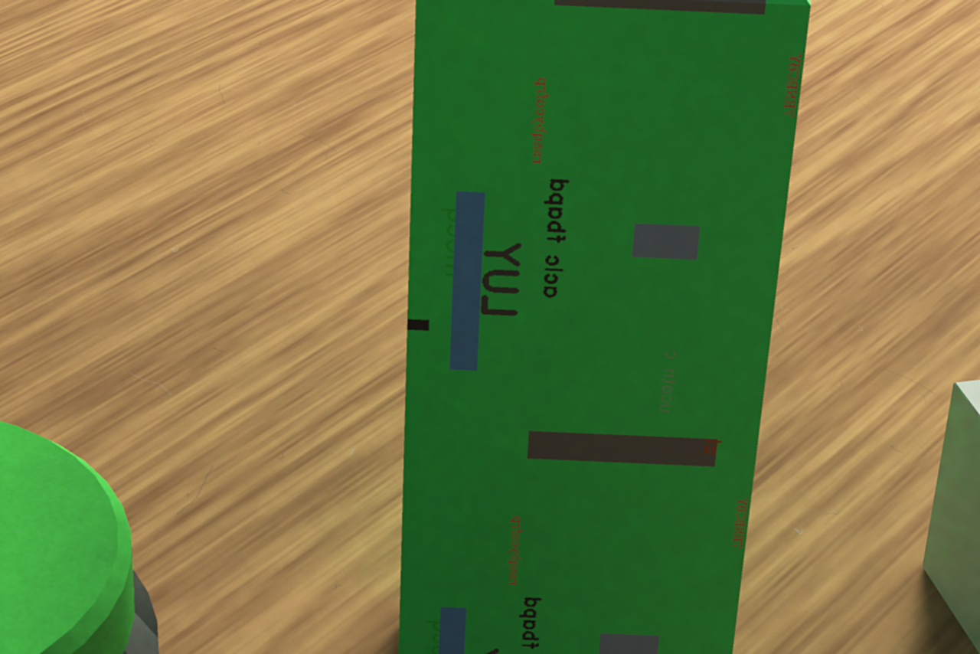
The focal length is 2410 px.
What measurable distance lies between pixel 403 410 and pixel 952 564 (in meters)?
0.155

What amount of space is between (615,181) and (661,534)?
0.079 meters

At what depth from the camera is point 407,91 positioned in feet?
2.668

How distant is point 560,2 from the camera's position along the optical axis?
414mm

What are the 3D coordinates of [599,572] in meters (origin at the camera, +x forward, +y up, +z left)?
(0.479, -0.049, -0.022)

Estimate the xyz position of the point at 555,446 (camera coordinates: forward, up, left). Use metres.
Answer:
(0.463, -0.023, -0.013)

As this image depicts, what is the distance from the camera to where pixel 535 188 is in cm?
43.3

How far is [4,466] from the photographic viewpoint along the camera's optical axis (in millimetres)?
379

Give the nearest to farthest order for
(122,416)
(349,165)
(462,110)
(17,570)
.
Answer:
(17,570), (462,110), (122,416), (349,165)

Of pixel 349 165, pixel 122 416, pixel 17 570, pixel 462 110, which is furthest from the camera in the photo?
pixel 349 165

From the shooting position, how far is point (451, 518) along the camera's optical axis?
47.2 cm

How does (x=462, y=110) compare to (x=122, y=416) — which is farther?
(x=122, y=416)

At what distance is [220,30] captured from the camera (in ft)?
2.782

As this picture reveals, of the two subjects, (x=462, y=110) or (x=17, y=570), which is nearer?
(x=17, y=570)

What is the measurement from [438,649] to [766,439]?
181 mm

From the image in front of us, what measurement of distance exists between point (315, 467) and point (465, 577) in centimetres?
15.2

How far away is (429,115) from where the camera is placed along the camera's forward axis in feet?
1.396

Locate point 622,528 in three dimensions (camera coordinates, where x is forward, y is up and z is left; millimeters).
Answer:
(473, -39, -26)

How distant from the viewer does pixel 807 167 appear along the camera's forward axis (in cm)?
77.9

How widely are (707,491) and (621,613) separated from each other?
34mm

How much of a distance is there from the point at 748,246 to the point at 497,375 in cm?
5.4

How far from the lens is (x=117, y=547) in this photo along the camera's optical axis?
363 mm

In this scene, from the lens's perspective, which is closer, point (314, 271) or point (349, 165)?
point (314, 271)
